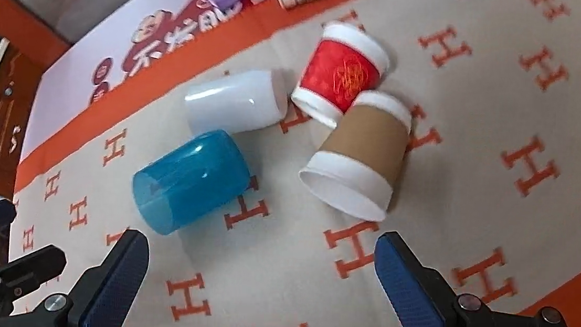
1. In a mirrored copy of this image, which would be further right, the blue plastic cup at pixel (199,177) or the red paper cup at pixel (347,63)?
the blue plastic cup
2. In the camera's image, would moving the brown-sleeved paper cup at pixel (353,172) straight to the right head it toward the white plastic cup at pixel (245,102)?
no
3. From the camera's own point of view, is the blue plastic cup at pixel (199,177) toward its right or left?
left
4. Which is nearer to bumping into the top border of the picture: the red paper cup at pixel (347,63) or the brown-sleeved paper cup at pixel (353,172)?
the red paper cup
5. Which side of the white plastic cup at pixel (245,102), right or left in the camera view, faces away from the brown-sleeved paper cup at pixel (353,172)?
left
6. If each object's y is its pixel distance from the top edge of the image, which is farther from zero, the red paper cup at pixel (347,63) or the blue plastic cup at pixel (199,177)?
the blue plastic cup
